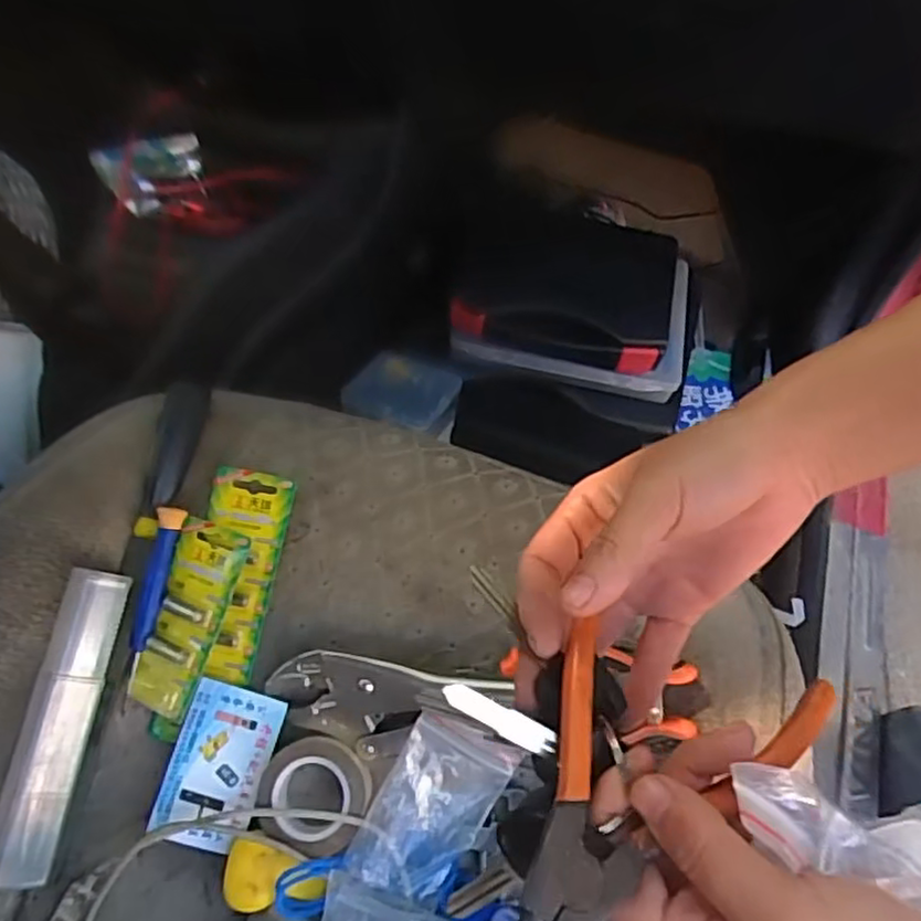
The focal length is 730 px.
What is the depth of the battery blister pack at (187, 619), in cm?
44.3
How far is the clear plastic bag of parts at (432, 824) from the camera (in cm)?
40.7
